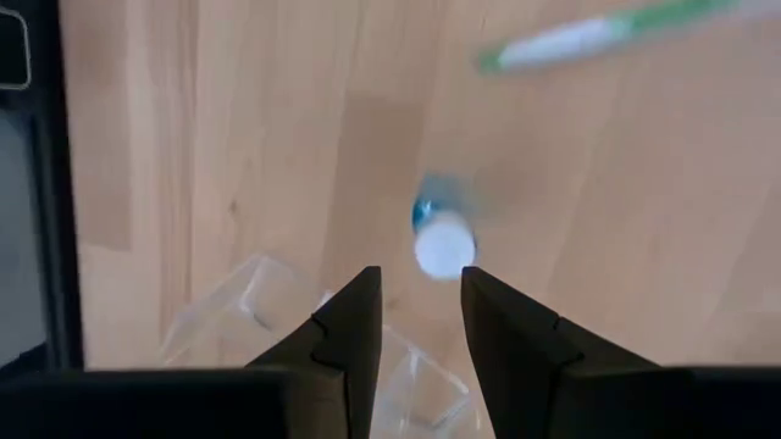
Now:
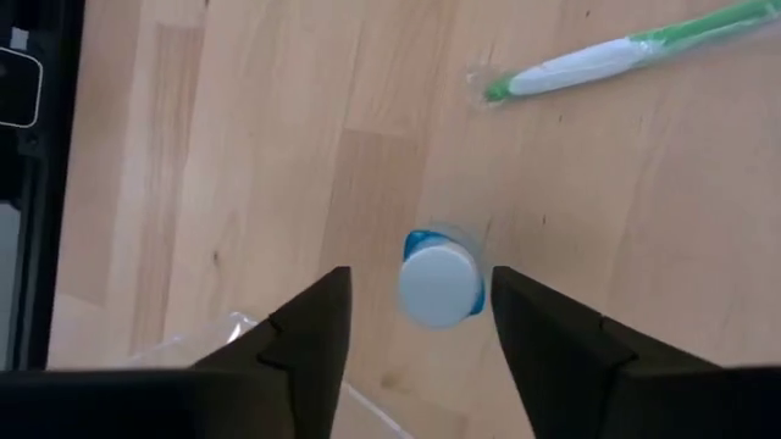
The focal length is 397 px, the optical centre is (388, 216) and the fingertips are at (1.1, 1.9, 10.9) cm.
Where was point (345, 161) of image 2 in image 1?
[351, 119]
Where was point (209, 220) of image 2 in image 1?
[224, 172]
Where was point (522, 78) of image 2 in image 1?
[511, 54]
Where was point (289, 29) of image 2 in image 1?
out of view
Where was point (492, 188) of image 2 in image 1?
[482, 142]
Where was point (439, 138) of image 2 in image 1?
[437, 100]
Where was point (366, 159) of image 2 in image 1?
[371, 117]
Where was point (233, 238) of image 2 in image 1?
[249, 189]
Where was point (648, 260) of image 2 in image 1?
[604, 200]
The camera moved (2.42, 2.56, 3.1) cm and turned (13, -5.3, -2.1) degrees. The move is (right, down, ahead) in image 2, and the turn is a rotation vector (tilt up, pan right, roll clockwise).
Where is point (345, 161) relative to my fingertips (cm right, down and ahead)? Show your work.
Same point in image 1: (351, 119)
Lens distortion: small
Without the rotation = (351, 119) rotated by (-13, 5.3, 2.1) degrees = (390, 211)
Parallax in y = 211 − 161 = 50 px
Pixels from centre = 211 − 216 = -5 px
Depth = (focal length × move down − pixels from centre × move ahead) ÷ parallax = (397 × 2.56 − (-5) × 3.1) ÷ 50 = (1016.32 − (-15.5)) ÷ 50 = 1031.82 ÷ 50 = 20.6 cm
Right of the camera = (x − centre x) × depth ÷ focal length = (345 − 388) × 20.6 ÷ 397 = -2.2 cm
Down from the camera = (y − centre y) × depth ÷ focal length = (161 − 216) × 20.6 ÷ 397 = -2.9 cm
Offset = (right, down, depth) − fingertips = (-2.2, -2.9, 20.6) − (1.1, 1.9, 10.9) = (-3.3, -4.8, 9.7) cm
Between the fingers? no
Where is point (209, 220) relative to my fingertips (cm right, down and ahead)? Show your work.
Same point in image 1: (224, 172)
Lens distortion: small
Without the rotation = (224, 172) rotated by (-13, 5.3, 2.1) degrees = (266, 257)
Parallax in x = 266 − 209 = 57 px
Pixels from centre = 266 − 388 = -122 px
Depth = (focal length × move right − pixels from centre × move ahead) ÷ parallax = (397 × 2.42 − (-122) × 3.1) ÷ 57 = (960.74 − (-378.2)) ÷ 57 = 1338.94 ÷ 57 = 23.5 cm
Right of the camera = (x − centre x) × depth ÷ focal length = (209 − 388) × 23.5 ÷ 397 = -10.6 cm
Down from the camera = (y − centre y) × depth ÷ focal length = (220 − 216) × 23.5 ÷ 397 = 0.2 cm
Offset = (right, down, depth) − fingertips = (-10.6, 0.2, 23.5) − (1.1, 1.9, 10.9) = (-11.7, -1.7, 12.6) cm
Between the fingers? no
